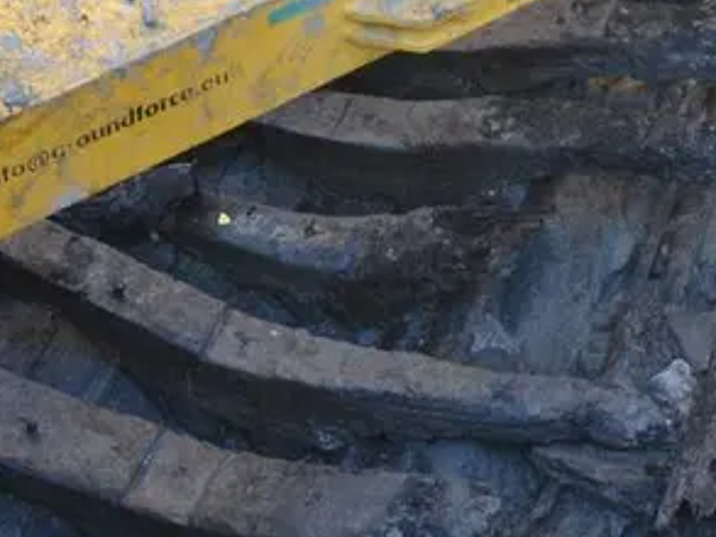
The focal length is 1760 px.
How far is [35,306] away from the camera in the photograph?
608 centimetres

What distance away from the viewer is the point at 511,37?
628 cm

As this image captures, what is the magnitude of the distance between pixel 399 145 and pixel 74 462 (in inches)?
64.1

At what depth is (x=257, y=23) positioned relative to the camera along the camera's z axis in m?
4.59

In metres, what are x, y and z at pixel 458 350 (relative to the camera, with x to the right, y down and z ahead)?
(0.34, 0.27, 5.92)

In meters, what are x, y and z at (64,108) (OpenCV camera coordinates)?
(-0.72, -0.39, 4.38)

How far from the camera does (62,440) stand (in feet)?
17.3

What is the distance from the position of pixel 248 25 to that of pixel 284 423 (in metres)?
1.49

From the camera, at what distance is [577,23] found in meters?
6.28

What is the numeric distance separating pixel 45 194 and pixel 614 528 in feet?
6.90

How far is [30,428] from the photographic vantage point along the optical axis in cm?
530

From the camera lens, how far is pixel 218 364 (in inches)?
214

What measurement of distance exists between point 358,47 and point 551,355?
1526mm

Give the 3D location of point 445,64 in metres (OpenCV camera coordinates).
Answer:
(0.33, -0.75, 6.49)

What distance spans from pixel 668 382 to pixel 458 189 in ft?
3.69

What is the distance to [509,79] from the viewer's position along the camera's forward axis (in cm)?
641

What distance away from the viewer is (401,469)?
18.4ft

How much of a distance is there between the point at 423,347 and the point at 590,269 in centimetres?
65
